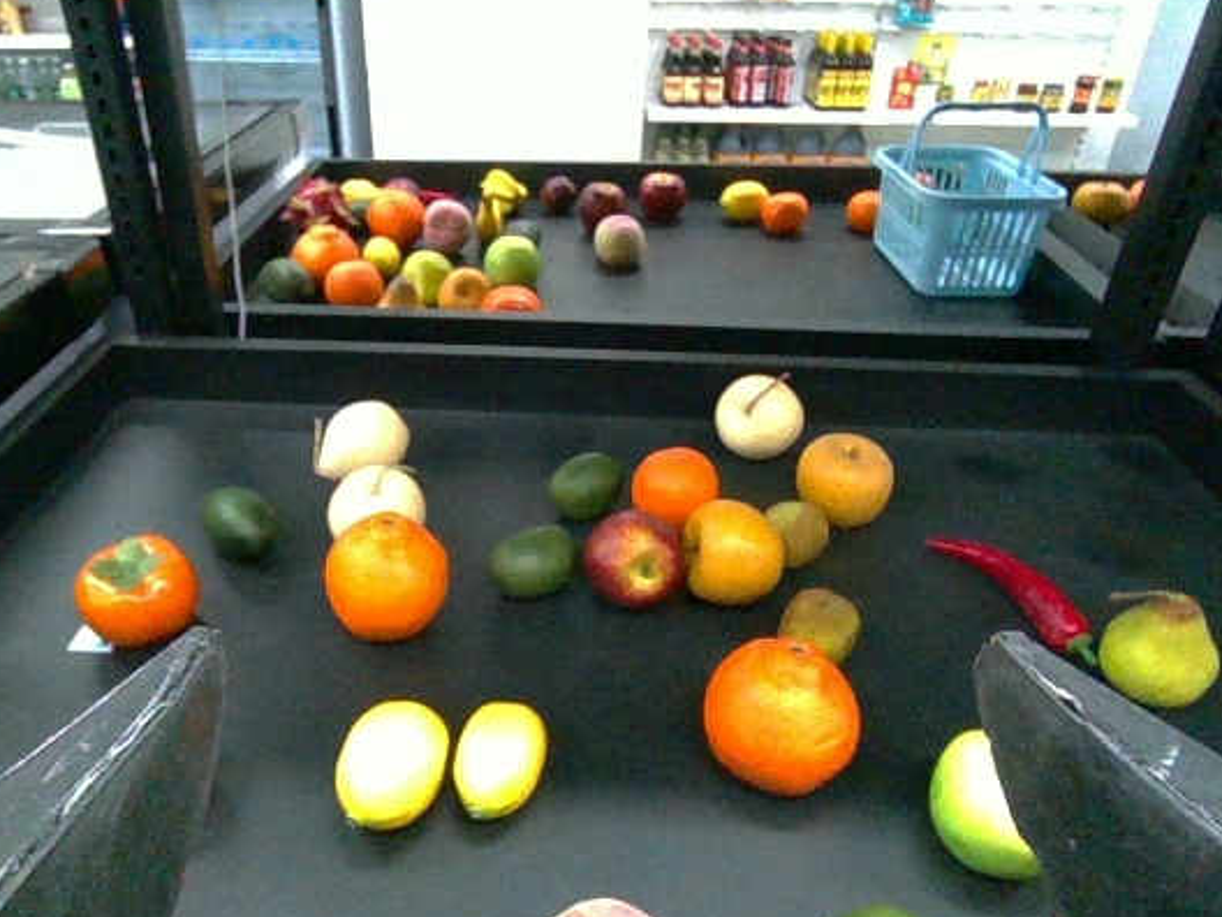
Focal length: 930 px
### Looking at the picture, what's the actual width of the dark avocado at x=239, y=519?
3.0 in

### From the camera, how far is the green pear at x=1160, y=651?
26.0 in

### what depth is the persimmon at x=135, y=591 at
27.6 in

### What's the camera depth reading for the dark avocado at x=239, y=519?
31.8 in

